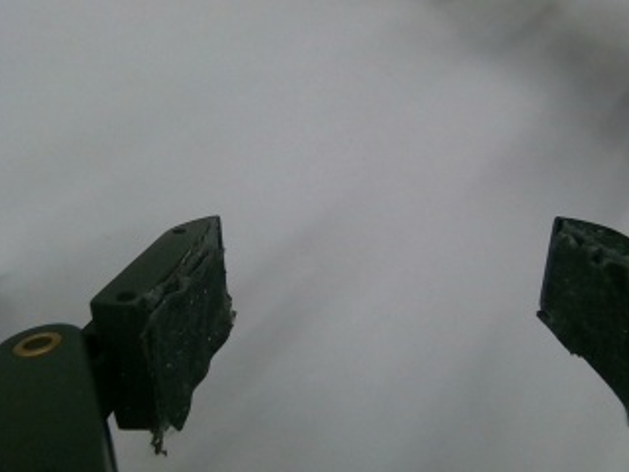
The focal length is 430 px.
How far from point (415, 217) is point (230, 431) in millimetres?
113

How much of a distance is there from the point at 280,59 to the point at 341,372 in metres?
0.152

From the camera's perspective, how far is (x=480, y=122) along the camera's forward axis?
0.736 feet

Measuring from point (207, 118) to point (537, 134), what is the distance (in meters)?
0.176

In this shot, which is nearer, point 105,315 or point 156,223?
point 105,315

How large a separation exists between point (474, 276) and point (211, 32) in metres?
0.170

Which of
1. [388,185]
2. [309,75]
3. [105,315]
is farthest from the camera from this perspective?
[309,75]

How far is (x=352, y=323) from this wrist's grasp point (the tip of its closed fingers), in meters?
0.058

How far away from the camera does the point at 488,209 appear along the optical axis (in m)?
0.199

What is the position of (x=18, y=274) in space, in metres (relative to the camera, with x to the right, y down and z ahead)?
(-0.096, 0.012, 0.145)

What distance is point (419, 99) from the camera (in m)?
0.222

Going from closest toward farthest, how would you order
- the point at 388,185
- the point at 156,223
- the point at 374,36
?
the point at 156,223 → the point at 388,185 → the point at 374,36

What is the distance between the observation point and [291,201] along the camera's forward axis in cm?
17.8

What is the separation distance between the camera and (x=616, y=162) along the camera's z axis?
234 mm

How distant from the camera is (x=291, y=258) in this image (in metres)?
0.167

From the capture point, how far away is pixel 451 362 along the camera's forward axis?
0.527 ft

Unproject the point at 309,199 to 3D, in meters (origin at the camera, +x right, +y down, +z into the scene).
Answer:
(-0.002, -0.015, 0.180)

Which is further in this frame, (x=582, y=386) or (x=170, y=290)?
(x=582, y=386)

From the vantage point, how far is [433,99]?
8.83 inches

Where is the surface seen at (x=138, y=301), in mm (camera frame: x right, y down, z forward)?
(-27, 10, 68)

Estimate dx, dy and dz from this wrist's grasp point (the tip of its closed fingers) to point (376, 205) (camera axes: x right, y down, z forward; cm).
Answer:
(1.0, -1.5, 7.5)

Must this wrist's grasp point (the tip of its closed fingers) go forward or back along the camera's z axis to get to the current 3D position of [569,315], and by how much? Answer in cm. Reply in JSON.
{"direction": "back", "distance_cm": 2.8}

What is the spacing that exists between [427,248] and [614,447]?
106 millimetres

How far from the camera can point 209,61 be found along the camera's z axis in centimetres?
20.3

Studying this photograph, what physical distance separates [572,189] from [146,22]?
0.229 meters

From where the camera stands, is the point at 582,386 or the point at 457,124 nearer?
the point at 582,386

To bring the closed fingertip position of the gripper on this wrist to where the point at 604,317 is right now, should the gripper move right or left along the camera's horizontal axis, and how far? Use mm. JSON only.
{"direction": "right", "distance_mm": 35}
